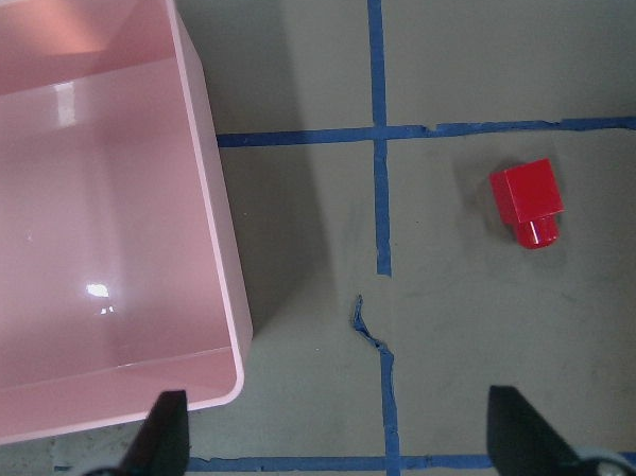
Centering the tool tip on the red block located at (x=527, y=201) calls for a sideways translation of 14 cm to the right.
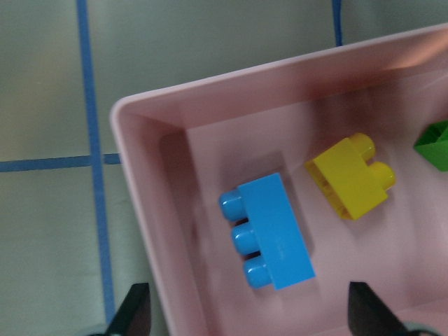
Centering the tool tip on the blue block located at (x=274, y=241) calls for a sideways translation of 3 cm to the right.
